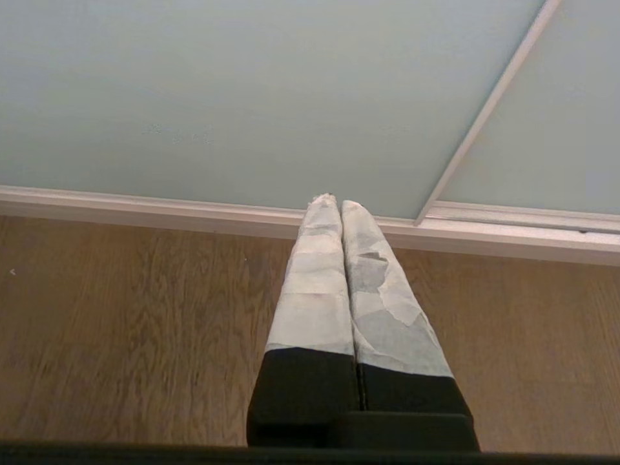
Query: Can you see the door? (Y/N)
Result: Y
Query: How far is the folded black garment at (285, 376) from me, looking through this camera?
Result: This photo doesn't show any folded black garment.
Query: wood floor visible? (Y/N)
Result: Y
